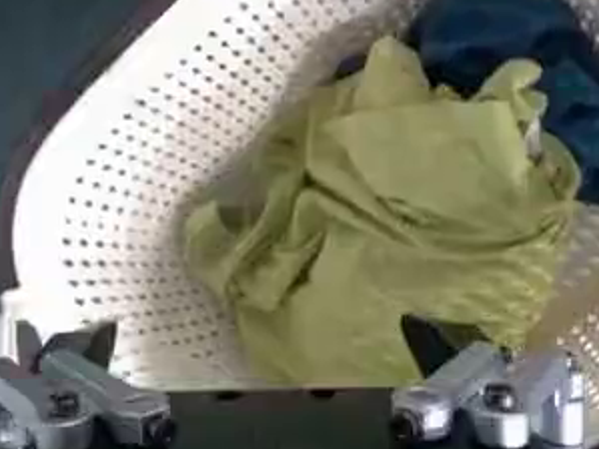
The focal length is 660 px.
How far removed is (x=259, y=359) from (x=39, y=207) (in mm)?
195

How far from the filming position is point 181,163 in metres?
0.48

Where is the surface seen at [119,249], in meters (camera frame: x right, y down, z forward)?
(-0.129, 0.018, 0.464)

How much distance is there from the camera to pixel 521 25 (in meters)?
0.40

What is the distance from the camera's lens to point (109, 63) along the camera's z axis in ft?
1.19

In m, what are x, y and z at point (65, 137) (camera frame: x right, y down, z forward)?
(-0.139, -0.051, 0.377)

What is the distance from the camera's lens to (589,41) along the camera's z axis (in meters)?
0.40

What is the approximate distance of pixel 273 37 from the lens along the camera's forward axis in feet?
1.43

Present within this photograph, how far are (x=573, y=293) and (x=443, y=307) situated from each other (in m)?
0.12

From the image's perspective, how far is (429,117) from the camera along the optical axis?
0.37 meters

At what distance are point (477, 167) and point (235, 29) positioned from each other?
0.17 metres

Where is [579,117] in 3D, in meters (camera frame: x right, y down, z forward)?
(0.163, -0.064, 0.400)

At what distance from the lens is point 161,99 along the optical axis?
0.42 metres

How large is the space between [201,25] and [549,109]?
210mm

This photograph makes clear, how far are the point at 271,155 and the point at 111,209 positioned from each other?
0.14 m

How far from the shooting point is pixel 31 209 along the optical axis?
38.4cm

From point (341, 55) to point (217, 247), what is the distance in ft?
0.56

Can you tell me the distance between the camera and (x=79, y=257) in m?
0.43
